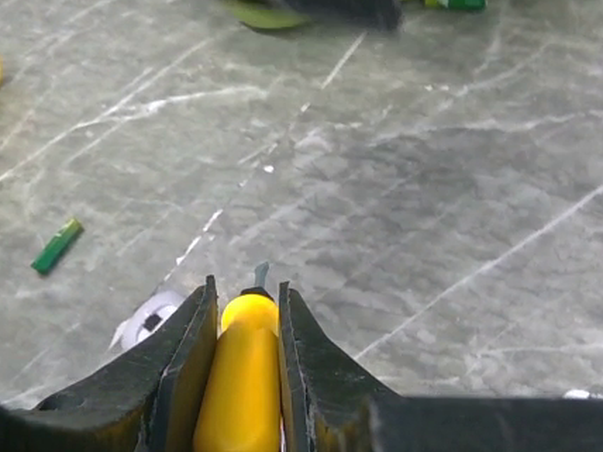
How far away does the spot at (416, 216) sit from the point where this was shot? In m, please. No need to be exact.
0.33 m
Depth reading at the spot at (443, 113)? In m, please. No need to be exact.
0.37 m
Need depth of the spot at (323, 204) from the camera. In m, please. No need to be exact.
0.35 m
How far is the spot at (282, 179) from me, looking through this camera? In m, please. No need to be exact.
0.37 m
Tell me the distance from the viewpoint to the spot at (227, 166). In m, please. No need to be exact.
0.38 m
